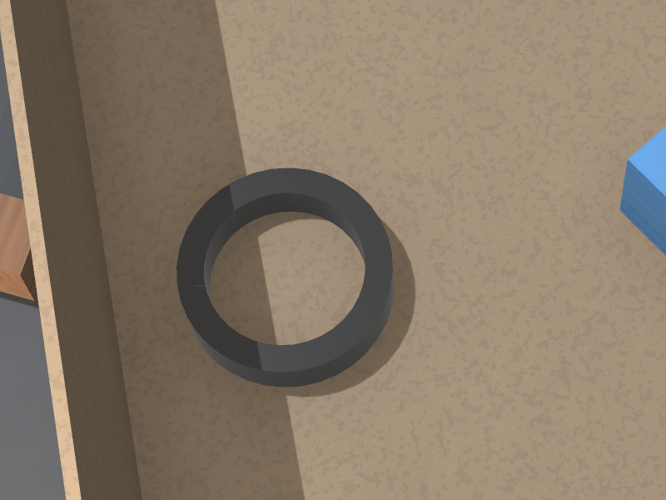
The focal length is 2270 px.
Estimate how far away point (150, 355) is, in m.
1.08
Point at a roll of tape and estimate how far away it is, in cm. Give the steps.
Location: (259, 203)
Edge pixels: (262, 170), (309, 384)
Span in pixels = √((309 - 262)² + (384 - 170)²) = 219 px
Physical span ≈ 10.5 cm
Distance from the camera = focal length × physical span / span in pixels = 2270 × 10.5 / 219 = 108.8 cm
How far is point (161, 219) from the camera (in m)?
1.10
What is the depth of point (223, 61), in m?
1.13
